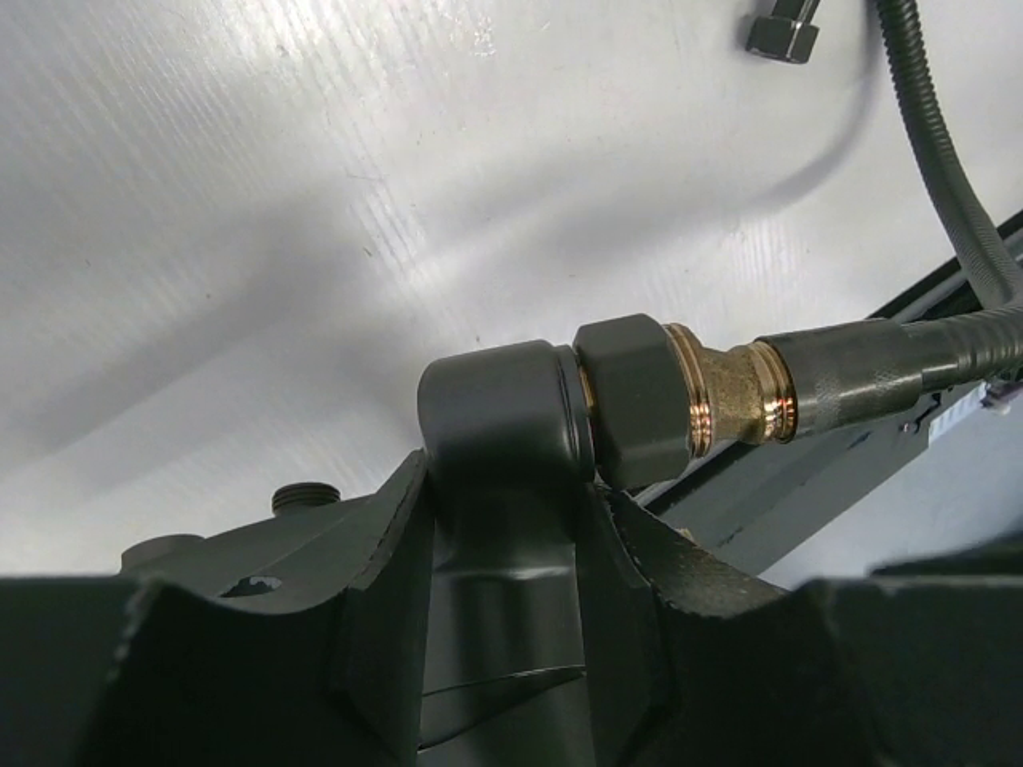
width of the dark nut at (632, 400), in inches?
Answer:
0.7
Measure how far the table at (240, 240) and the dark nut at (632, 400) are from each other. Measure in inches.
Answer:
5.8
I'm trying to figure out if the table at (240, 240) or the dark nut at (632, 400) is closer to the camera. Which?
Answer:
dark nut
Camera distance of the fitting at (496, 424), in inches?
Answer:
4.6
